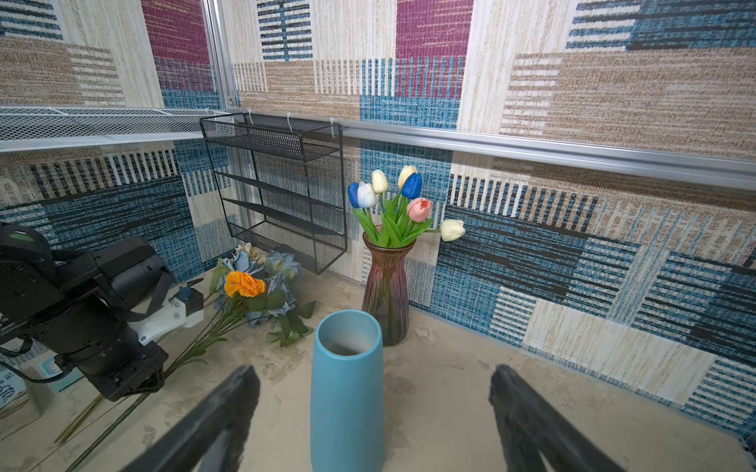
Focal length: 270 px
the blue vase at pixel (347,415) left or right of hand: left
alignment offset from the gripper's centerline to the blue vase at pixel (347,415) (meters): left by 0.025 and down by 0.196
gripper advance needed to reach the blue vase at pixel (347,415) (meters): 0.105
